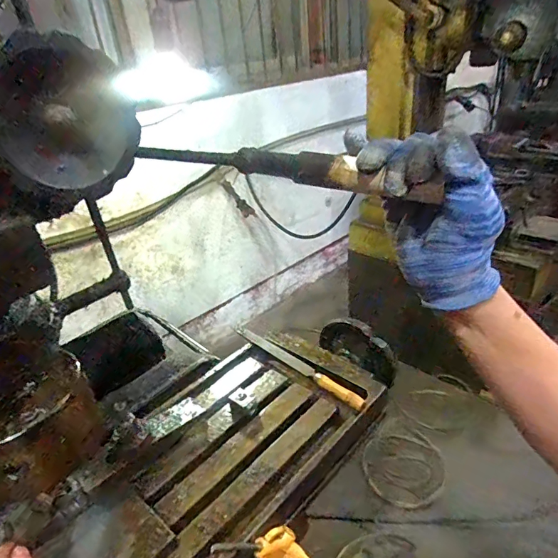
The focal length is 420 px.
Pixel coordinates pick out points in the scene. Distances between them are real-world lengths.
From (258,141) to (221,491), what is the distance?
2.044 metres

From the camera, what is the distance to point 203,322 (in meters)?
2.114

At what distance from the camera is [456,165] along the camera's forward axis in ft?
0.793

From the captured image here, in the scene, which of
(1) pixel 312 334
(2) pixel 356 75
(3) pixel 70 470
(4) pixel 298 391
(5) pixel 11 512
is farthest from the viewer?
(1) pixel 312 334

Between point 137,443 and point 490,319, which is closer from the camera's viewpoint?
point 490,319

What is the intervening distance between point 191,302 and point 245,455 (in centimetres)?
151.3

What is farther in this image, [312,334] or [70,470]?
[312,334]

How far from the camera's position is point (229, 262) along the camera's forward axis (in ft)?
6.862

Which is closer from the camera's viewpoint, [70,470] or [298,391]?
[70,470]

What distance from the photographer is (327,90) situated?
7.109 ft

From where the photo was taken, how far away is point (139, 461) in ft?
1.721

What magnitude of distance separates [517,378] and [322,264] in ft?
7.486

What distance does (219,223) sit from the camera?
76.68 inches

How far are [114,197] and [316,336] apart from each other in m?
1.341

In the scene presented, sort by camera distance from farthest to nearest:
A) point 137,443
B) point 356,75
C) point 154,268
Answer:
point 356,75 > point 154,268 > point 137,443

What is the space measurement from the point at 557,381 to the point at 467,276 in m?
0.118

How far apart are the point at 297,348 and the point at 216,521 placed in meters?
0.301

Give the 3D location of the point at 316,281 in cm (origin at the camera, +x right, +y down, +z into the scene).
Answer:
(23.2, 1.5, 262.6)

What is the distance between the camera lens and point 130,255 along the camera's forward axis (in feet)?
5.737

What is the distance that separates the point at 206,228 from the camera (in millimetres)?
1910

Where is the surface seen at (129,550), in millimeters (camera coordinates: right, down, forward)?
(-154, 280, 436)

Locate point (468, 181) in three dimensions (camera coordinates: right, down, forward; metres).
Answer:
(0.110, -0.056, 0.245)

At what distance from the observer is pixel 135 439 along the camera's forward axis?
53.9cm
